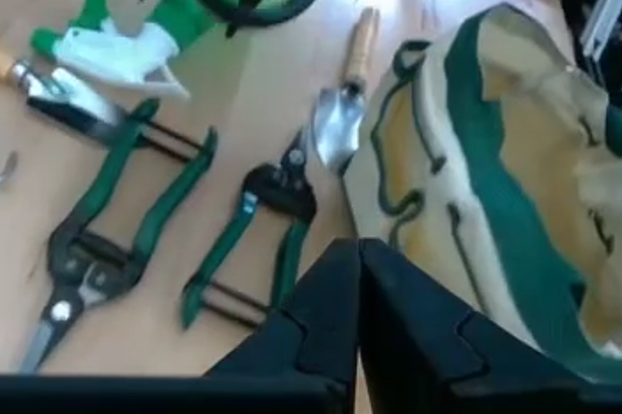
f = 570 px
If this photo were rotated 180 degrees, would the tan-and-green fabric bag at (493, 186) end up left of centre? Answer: Yes.
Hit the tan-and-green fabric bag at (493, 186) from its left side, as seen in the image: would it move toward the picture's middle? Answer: No.
